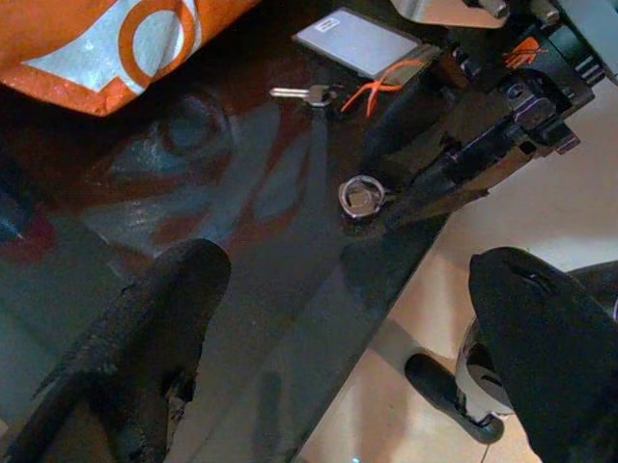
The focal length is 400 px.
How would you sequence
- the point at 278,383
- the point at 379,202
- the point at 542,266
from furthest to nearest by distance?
the point at 379,202, the point at 278,383, the point at 542,266

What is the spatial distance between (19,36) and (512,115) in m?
0.246

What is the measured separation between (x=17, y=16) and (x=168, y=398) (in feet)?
0.744

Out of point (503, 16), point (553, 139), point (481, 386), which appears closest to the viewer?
point (503, 16)

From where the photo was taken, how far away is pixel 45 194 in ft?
0.811

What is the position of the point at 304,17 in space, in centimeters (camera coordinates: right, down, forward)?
(-0.7, -18.0, 31.7)

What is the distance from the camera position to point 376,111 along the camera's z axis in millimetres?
262

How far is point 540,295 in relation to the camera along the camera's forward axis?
0.076m

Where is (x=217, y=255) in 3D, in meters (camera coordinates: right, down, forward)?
(-0.023, 0.005, 0.096)

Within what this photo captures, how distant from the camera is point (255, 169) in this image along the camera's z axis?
0.821 ft

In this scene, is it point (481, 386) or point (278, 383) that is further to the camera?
point (481, 386)

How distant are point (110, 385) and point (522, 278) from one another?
0.260ft

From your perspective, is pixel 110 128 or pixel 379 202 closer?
pixel 379 202

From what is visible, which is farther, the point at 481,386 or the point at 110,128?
the point at 481,386

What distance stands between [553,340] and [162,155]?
0.813 ft

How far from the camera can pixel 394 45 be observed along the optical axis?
29.1 cm

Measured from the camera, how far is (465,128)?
0.166m

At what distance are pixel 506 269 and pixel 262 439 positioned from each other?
15.0 centimetres

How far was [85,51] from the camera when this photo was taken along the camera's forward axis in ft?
0.731

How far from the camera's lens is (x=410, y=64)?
0.909 feet

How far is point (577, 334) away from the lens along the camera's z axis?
2.65 inches

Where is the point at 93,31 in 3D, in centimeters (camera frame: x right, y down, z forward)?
(-12.5, -11.6, 21.7)

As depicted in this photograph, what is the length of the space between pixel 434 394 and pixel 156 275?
0.723 metres
